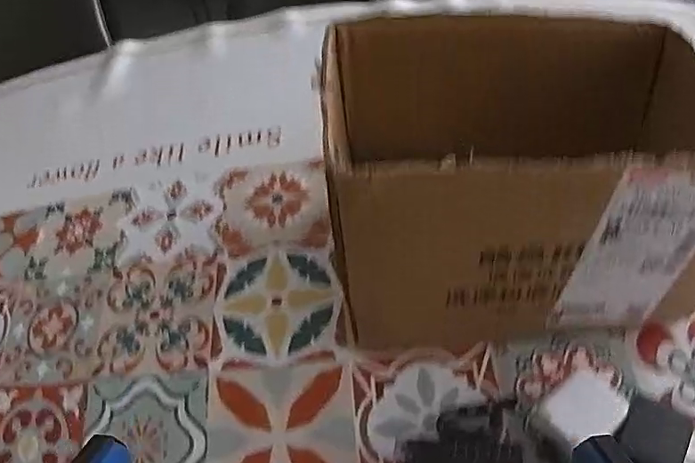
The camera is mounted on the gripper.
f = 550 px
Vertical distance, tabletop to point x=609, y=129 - 2.5 in
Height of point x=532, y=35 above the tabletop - 5.5 in
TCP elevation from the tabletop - 7.3 in
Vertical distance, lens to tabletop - 12.2 in
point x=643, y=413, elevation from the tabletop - 1.1 in
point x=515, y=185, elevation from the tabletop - 5.8 in
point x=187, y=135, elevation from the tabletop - 0.0 in
